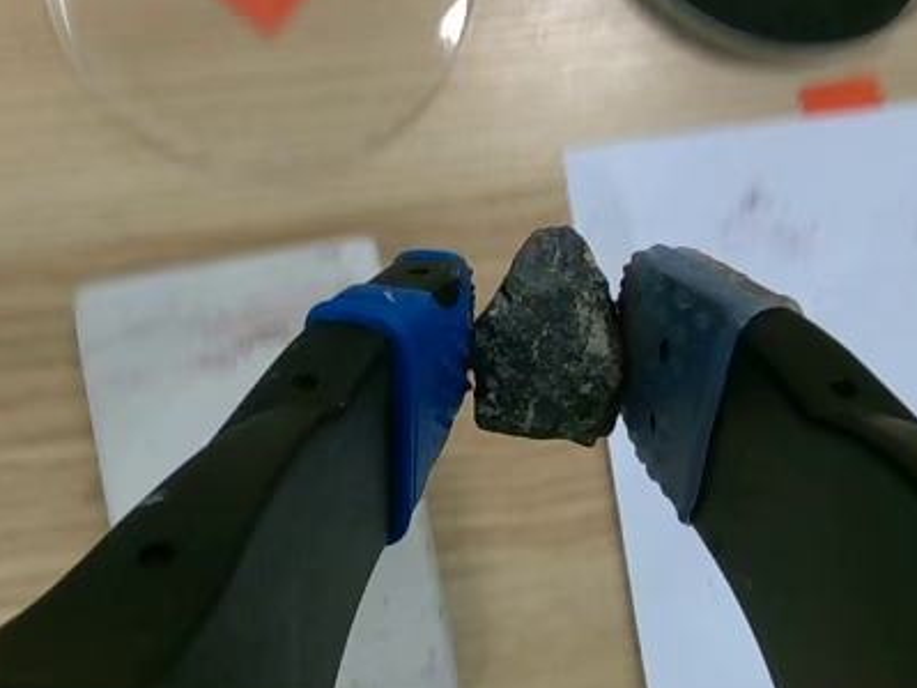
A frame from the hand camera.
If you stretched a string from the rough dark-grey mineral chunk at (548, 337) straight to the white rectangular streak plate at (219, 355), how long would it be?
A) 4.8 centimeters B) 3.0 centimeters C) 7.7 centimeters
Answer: C)
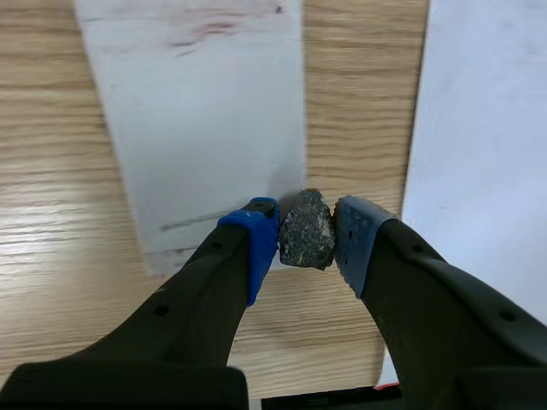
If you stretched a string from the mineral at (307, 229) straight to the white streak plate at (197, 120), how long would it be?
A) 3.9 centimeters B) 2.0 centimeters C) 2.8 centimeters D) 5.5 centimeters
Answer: D)
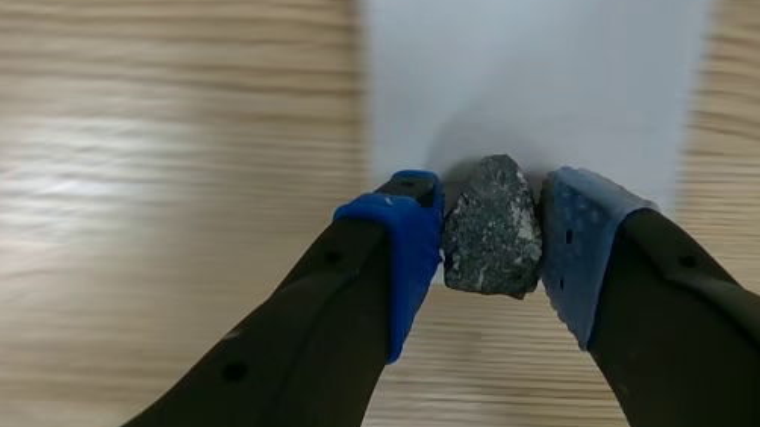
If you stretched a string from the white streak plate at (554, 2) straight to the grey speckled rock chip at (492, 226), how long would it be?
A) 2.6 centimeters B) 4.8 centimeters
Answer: B)
